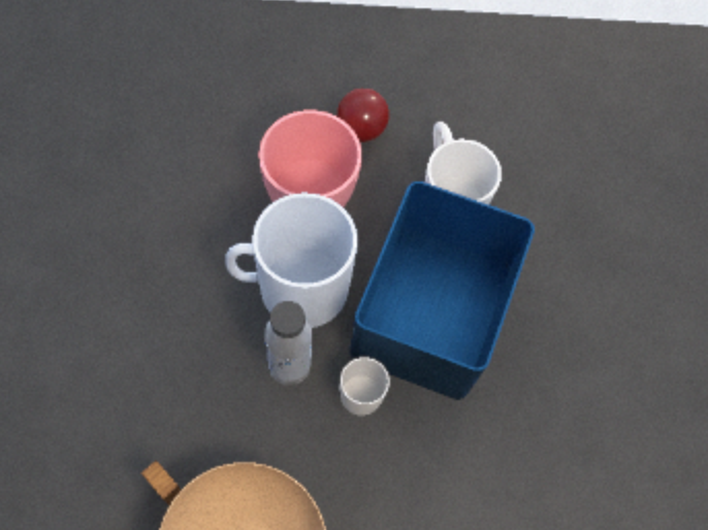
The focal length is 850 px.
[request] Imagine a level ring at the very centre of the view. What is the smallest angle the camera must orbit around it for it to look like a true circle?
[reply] 24 degrees
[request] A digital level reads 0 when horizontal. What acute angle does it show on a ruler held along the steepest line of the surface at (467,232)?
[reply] 90 degrees
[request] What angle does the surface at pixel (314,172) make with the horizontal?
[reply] 1 degree
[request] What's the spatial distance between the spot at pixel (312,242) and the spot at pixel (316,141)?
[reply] 4.5 inches
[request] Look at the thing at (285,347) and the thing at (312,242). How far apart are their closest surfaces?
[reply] 0.7 inches
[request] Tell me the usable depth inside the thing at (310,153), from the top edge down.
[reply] 2.9 inches
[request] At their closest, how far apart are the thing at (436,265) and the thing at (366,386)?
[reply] 0.3 inches
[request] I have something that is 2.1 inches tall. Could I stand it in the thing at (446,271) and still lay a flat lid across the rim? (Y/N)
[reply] Y
